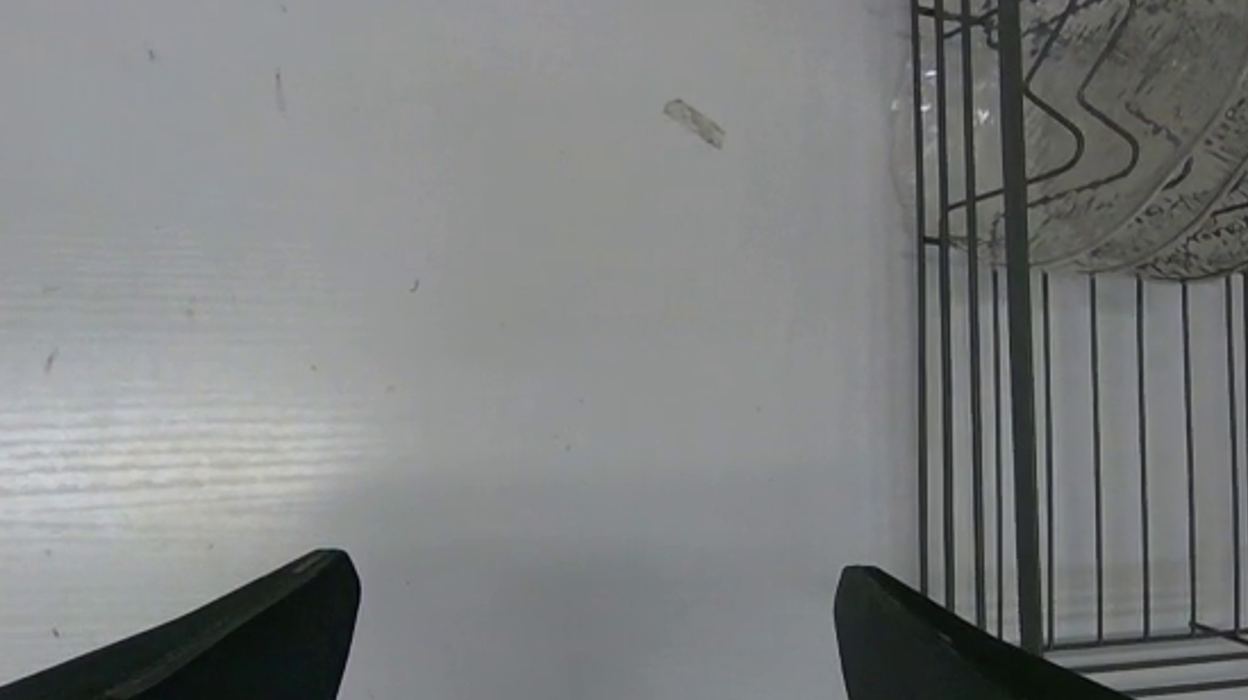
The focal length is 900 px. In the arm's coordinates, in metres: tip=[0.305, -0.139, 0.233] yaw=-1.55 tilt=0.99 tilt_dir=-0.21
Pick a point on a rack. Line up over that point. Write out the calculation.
Rack: at (1119, 428)
Spot straight below the gripper: (433, 552)
Gap right in the image ≈ 0.348 m
Gap up in the image ≈ 0.066 m
Image right, in the arm's axes = (cos(yaw), sin(yaw)) = (cos(-1.55), sin(-1.55)) = (0.021, -1.000)
Image up, in the arm's axes = (-sin(yaw), cos(yaw)) = (1.000, 0.021)
Move = gap right × image right + gap up × image up = 0.348 × (0.021, -1.000) + 0.066 × (1.000, 0.021) = (0.073, -0.347) m
Goal = tip + move = (0.305, -0.139) + (0.073, -0.347) = (0.378, -0.486) m
Length of the move = √(0.073² + (-0.347)²) = 0.355 m
Lined up before the move (within 0.02 m)? 0.355 ≥ 0.02, so no
